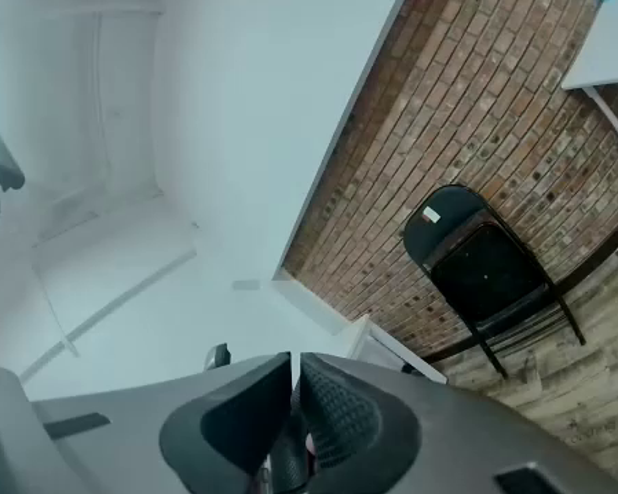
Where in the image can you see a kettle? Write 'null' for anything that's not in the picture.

null

Depth reading at the black metal folding chair? Write 'null' for anything that's not in the picture.

About 29.4 in

